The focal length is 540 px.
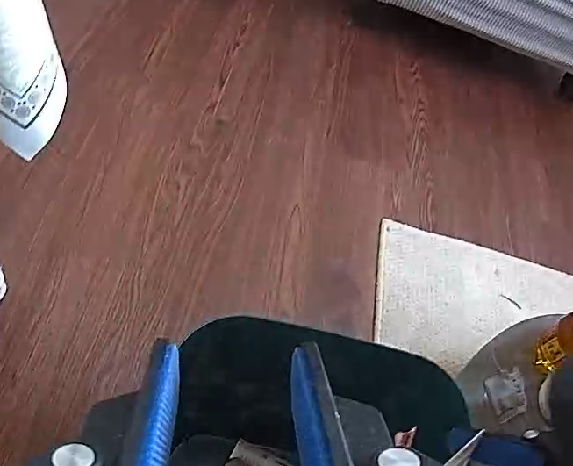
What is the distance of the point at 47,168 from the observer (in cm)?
72.5

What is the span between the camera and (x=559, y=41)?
990mm

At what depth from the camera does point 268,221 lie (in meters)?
0.77

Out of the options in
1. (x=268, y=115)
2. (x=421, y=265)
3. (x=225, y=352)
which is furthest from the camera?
(x=268, y=115)

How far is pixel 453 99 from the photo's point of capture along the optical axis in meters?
1.05

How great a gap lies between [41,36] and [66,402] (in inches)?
16.22

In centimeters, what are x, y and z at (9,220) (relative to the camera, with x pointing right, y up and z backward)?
(-37.4, 1.5, -66.3)

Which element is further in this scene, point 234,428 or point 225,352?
point 234,428

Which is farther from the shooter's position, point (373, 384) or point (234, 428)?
point (234, 428)

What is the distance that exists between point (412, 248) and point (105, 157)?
48.0 centimetres

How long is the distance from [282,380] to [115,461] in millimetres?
373

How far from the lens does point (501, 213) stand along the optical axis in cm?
90.2

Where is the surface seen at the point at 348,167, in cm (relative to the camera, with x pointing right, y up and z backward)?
(10.2, 10.6, -86.7)

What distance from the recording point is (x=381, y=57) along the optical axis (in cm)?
107.4

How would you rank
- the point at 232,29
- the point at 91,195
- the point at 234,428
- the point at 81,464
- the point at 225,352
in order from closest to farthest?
the point at 81,464, the point at 225,352, the point at 234,428, the point at 91,195, the point at 232,29

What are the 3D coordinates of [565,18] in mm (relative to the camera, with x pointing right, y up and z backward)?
(582, 429, -938)

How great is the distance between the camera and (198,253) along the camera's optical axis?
711 millimetres

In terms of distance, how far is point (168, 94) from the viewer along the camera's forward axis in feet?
2.84

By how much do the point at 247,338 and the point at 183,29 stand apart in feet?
2.54

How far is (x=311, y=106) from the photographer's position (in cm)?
93.0

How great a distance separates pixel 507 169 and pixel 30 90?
2.885ft

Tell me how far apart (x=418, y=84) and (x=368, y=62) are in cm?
11.2

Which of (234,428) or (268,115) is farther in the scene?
(268,115)
